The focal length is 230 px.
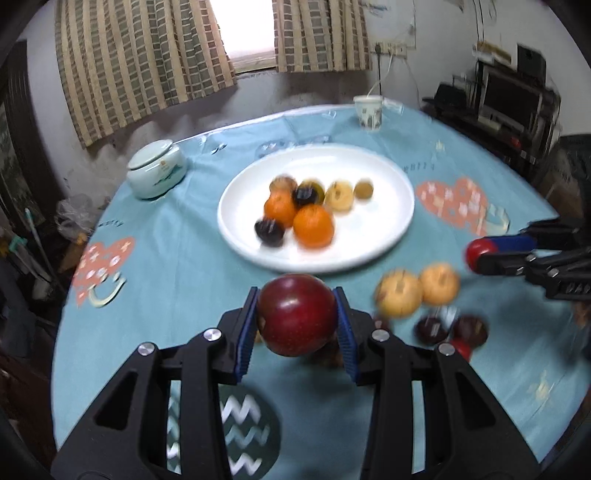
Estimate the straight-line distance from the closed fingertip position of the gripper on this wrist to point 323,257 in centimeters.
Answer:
11.5

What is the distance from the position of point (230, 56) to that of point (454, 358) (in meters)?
1.194

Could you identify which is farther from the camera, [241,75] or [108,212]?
[241,75]

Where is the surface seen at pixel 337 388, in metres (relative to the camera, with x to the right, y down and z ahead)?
(0.034, 0.125, 0.150)

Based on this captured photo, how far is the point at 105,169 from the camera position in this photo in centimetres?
90.8

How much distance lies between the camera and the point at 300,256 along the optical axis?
247 millimetres

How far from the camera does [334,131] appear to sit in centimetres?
48.9

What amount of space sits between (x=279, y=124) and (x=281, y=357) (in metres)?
0.549

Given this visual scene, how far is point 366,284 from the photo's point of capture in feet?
0.710

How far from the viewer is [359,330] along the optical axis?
0.270ft

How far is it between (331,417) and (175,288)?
21.2 cm

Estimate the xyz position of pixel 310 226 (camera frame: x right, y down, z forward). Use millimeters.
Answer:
(15, -8, 231)

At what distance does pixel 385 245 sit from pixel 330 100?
1105 millimetres

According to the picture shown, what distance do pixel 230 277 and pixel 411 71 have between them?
4.727 ft

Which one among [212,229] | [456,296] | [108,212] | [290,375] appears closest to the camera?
[290,375]

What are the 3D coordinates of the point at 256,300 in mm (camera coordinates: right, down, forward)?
(-18, 31, 101)

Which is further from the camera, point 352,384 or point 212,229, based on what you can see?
point 212,229

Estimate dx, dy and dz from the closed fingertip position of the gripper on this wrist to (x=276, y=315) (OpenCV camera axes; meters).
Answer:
(-0.008, -0.001, -0.041)

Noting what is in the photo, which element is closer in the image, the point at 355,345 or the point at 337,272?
the point at 355,345

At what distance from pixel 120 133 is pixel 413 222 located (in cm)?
131.2

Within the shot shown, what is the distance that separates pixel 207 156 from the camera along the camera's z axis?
0.475 metres

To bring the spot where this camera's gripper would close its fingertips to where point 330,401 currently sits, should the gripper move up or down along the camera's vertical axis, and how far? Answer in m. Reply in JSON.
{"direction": "down", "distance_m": 0.098}

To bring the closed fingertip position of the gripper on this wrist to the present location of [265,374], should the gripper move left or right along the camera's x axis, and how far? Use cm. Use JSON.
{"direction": "left", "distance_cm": 2.5}

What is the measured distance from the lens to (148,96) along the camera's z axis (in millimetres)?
696

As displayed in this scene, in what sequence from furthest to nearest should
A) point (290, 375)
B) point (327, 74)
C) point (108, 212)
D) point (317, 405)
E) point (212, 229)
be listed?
point (327, 74)
point (108, 212)
point (212, 229)
point (290, 375)
point (317, 405)

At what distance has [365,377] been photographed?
0.063 metres

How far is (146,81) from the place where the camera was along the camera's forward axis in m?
0.644
